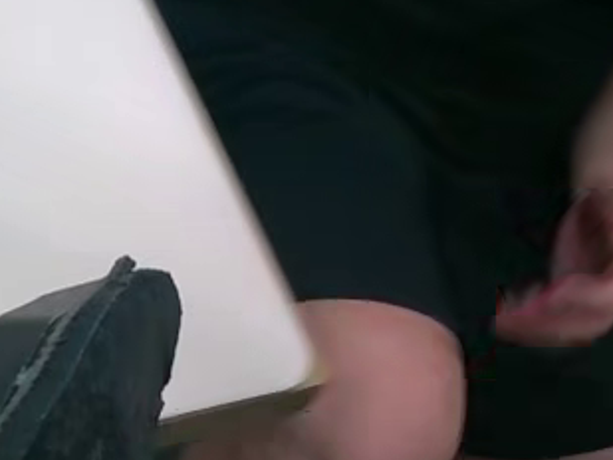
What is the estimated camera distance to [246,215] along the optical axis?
0.797ft

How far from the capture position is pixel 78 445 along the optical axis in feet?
0.22

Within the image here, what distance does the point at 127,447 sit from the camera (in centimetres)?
8.2

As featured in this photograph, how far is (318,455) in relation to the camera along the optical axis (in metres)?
0.32

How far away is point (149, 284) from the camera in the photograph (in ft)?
0.32

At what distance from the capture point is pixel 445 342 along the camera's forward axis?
37.8 cm

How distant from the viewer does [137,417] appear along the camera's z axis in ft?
0.28
